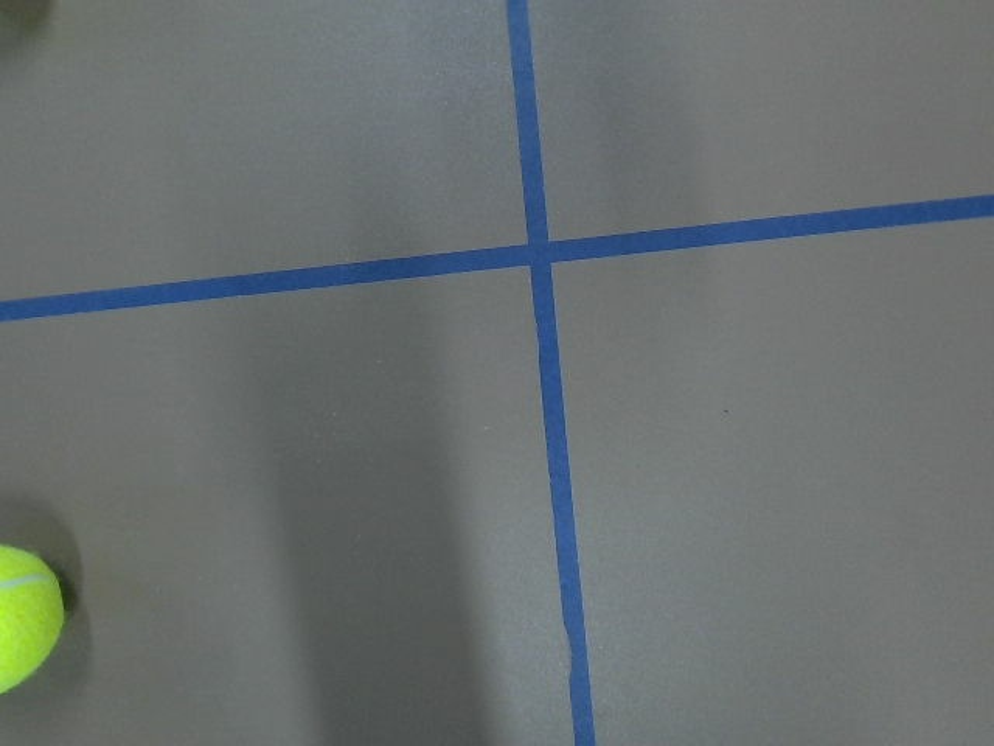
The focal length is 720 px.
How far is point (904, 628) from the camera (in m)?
0.34
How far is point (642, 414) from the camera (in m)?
0.34
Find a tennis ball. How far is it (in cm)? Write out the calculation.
Position in the image: (33, 614)
Edge pixels: (31, 554), (31, 673)
Size in pixels = 673 - 554 = 119 px
True size ≈ 5.4 cm
Distance = focal length × true size / size in pixels = 720 × 5.4 / 119 = 32.7 cm
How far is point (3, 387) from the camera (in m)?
0.36
